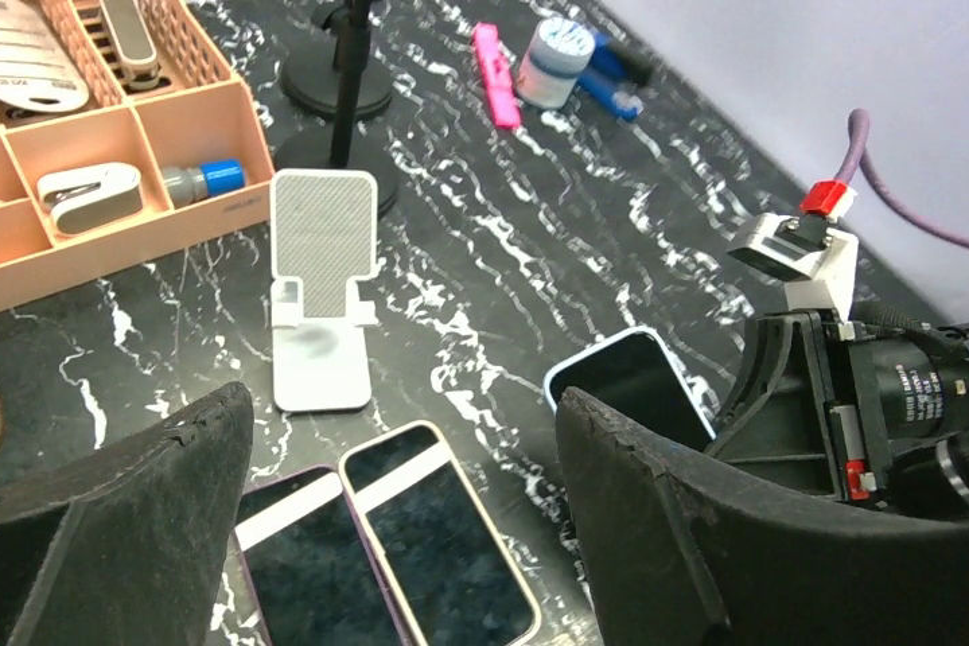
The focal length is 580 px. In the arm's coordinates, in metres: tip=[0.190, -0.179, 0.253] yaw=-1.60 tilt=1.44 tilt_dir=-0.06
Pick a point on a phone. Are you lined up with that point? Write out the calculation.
Phone: at (452, 572)
Where the gripper would land if it went straight down: (323, 564)
Gap right in the picture ≈ 0.079 m
Gap up in the picture ≈ -0.002 m
Picture right, in the arm's axes = (cos(yaw), sin(yaw)) = (cos(-1.60), sin(-1.60)) = (-0.029, -1.000)
Picture up, in the arm's axes = (-sin(yaw), cos(yaw)) = (1.000, -0.029)
Move = gap right * picture right + gap up * picture up = 0.079 * (-0.029, -1.000) + (-0.002) * (1.000, -0.029) = (-0.004, -0.079) m
New position = tip + move = (0.190, -0.179) + (-0.004, -0.079) = (0.186, -0.258) m
Length of the move = sqrt((-0.004)^2 + (-0.079)^2) = 0.079 m
Lined up (within 0.02 m)? 0.079 >= 0.02, so no
